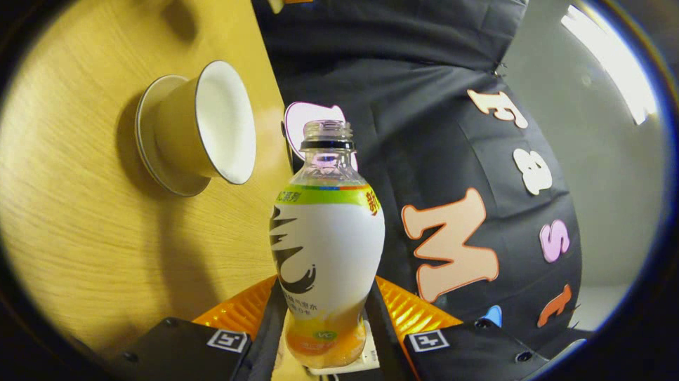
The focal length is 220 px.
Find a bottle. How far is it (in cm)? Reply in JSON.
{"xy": [326, 224], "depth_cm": 8.2}
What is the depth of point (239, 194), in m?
0.288
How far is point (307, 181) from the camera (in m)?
0.090
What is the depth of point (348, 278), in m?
0.087
